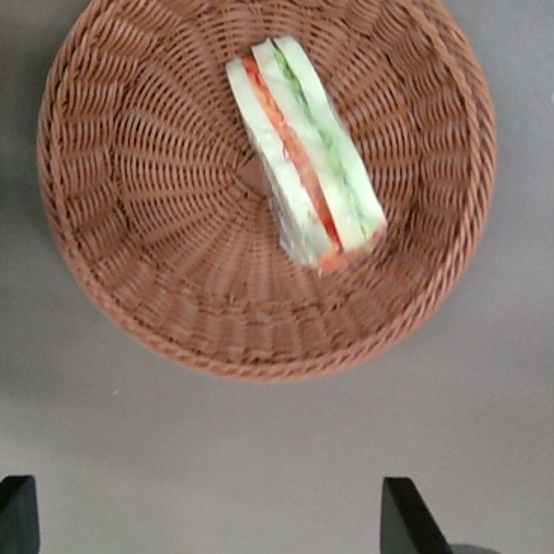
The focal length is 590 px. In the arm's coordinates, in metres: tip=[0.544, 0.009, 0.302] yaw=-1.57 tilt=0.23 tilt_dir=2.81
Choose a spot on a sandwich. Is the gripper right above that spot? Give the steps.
Sandwich: at (307, 154)
Spot straight below the gripper: (268, 222)
Offset right in the picture: about 0.026 m
Offset up in the picture: about 0.060 m
Picture right, in the arm's axes = (cos(yaw), sin(yaw)) = (cos(-1.57), sin(-1.57)) = (0.001, -1.000)
Picture up, in the arm's axes = (-sin(yaw), cos(yaw)) = (1.000, 0.001)
Move = offset right * picture right + offset up * picture up = 0.026 * (0.001, -1.000) + 0.060 * (1.000, 0.001) = (0.060, -0.026) m
Target = tip + move = (0.544, 0.009) + (0.060, -0.026) = (0.604, -0.017) m
Length of the move = sqrt(0.060^2 + (-0.026)^2) = 0.065 m
Lined up (within 0.02 m)? 0.065 >= 0.02, so no
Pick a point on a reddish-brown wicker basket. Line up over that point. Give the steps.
Reddish-brown wicker basket: at (150, 198)
Spot straight below the gripper: (268, 222)
Offset right in the picture: about -0.087 m
Offset up in the picture: about 0.017 m
Picture right, in the arm's axes = (cos(yaw), sin(yaw)) = (cos(-1.57), sin(-1.57)) = (0.001, -1.000)
Picture up, in the arm's axes = (-sin(yaw), cos(yaw)) = (1.000, 0.001)
Move = offset right * picture right + offset up * picture up = -0.087 * (0.001, -1.000) + 0.017 * (1.000, 0.001) = (0.017, 0.087) m
Target = tip + move = (0.544, 0.009) + (0.017, 0.087) = (0.561, 0.096) m
Length of the move = sqrt(0.017^2 + 0.087^2) = 0.089 m
Lined up before the move (within 0.02 m)? 0.089 >= 0.02, so no
